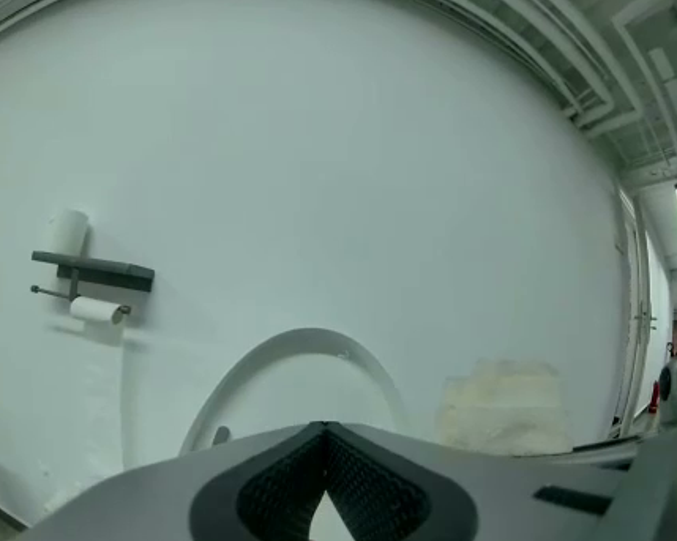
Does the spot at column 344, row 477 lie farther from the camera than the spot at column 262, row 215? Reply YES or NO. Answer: NO.
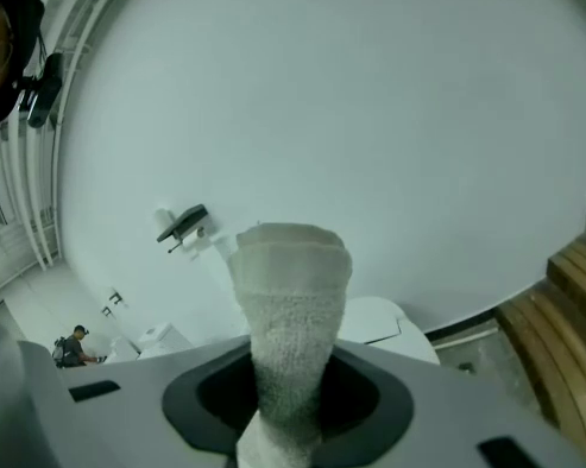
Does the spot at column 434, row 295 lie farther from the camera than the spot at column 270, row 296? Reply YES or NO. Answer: YES.
